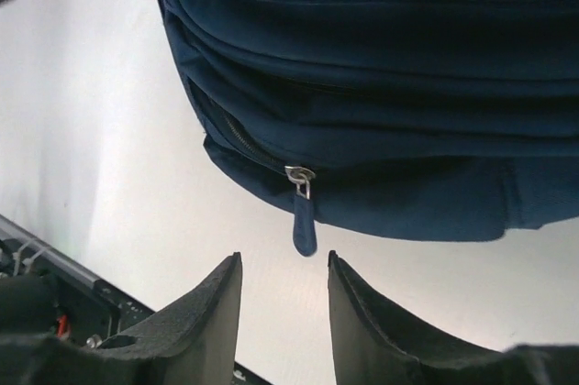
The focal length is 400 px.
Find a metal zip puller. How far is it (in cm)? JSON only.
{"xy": [300, 174], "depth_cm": 16.9}
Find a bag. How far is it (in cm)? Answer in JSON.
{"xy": [456, 119], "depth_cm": 14.3}
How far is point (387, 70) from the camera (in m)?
0.14
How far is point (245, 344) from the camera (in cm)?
28.7
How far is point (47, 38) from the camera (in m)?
0.38
